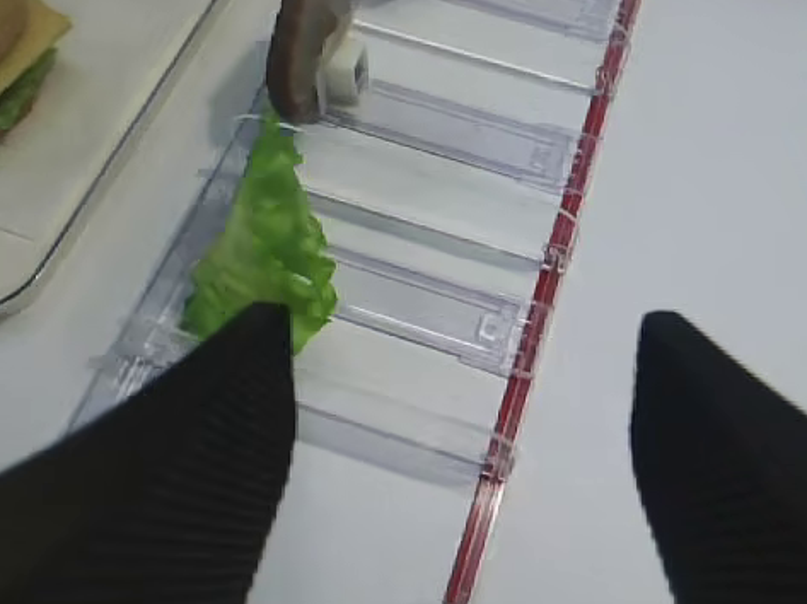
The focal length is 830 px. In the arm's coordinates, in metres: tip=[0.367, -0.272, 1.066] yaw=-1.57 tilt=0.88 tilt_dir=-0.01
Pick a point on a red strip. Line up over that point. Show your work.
Red strip: pixel (492, 485)
Where the gripper would land: (457, 538)
Offset right in the picture ≈ 0.015 m
Offset up in the picture ≈ 0.022 m
Picture right, in the arm's axes = (cos(yaw), sin(yaw)) = (cos(-1.57), sin(-1.57)) = (0.001, -1.000)
Picture up, in the arm's axes = (-sin(yaw), cos(yaw)) = (1.000, 0.001)
Move = offset right * picture right + offset up * picture up = 0.015 * (0.001, -1.000) + 0.022 * (1.000, 0.001) = (0.022, -0.015) m
Goal = tip + move = (0.367, -0.272) + (0.022, -0.015) = (0.389, -0.287) m
Distance to move = sqrt(0.022^2 + (-0.015)^2) = 0.027 m
Lined up before the move (within 0.02 m)? 0.027 >= 0.02, so no
